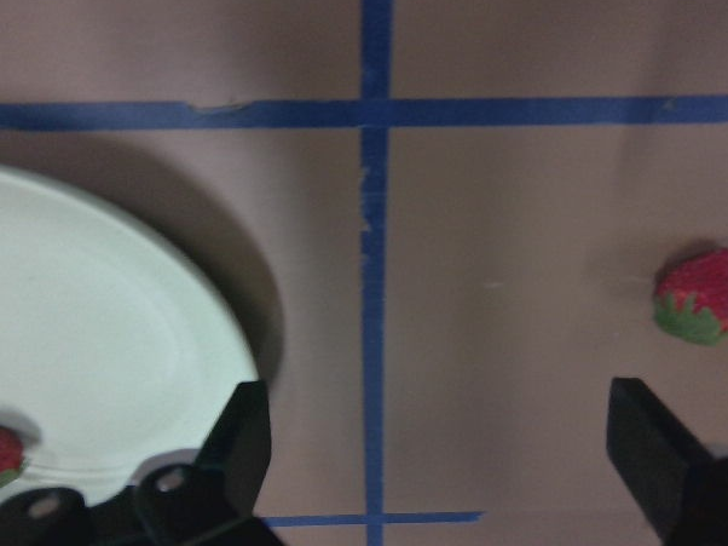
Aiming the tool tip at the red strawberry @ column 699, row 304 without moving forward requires 98 mm right and 10 mm up.
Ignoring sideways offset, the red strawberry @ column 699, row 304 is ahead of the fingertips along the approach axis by 53 mm.
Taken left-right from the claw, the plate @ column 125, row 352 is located 128 mm left.
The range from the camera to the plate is 239 mm.
